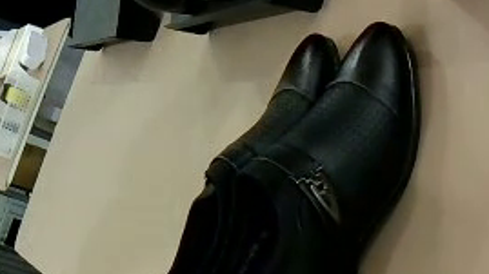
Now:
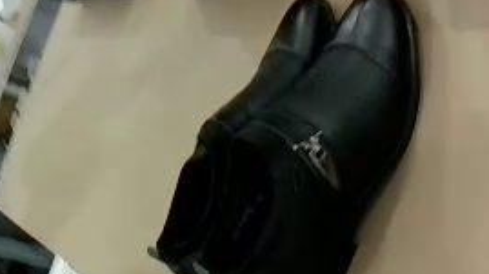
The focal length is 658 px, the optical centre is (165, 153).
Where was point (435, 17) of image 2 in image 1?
[435, 53]
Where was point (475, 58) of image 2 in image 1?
[474, 92]
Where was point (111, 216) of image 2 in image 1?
[127, 259]
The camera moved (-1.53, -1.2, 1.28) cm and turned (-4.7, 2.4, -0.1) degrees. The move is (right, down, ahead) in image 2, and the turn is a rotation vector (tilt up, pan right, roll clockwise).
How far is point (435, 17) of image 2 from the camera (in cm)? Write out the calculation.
Same point in image 1: (435, 53)
Lens distortion: too large to triangulate
Estimated depth ≈ 47.0 cm
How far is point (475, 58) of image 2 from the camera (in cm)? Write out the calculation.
Same point in image 1: (474, 92)
Lens distortion: too large to triangulate
Estimated depth ≈ 42.7 cm
